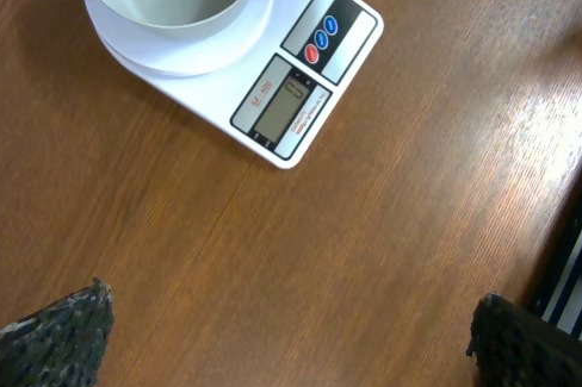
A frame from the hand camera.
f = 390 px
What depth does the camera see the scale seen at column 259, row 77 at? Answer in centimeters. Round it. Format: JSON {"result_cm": 30}
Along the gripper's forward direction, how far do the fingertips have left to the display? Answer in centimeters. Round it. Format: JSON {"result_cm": 23}
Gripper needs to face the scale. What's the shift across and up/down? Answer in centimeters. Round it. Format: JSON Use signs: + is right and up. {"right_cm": -3, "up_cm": 1}
